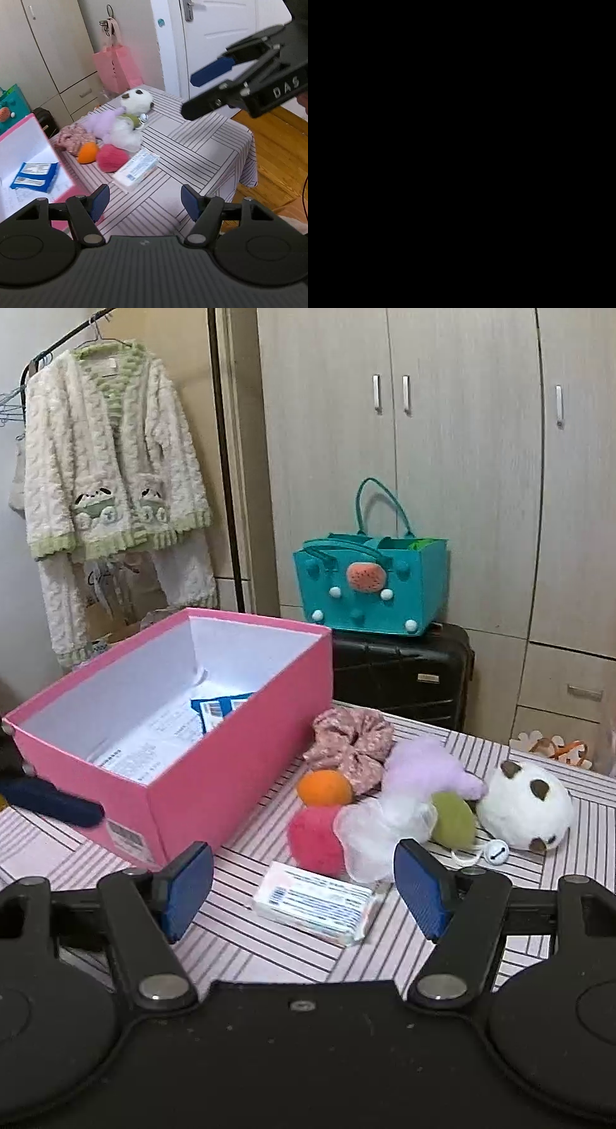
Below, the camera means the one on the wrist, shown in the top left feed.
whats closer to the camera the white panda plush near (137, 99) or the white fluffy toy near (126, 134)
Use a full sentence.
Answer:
Comparing how far the white panda plush near (137, 99) and the white fluffy toy near (126, 134) are from the camera, the nearer is the white fluffy toy.
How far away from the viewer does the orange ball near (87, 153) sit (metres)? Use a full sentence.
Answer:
The distance between the camera and the orange ball near (87, 153) comes out to 0.339 metres.
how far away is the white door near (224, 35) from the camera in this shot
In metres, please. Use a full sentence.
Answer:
From the viewpoint of this photo, the white door near (224, 35) is 0.776 metres away.
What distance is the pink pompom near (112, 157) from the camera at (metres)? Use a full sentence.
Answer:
From the lens, the pink pompom near (112, 157) is about 0.316 metres away.
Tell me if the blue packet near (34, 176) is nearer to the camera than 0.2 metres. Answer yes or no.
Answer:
no
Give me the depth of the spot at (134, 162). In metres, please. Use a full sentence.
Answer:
From the lens, the spot at (134, 162) is about 0.314 metres away.
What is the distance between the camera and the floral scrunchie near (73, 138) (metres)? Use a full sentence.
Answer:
The distance from the camera to the floral scrunchie near (73, 138) is 0.360 metres.
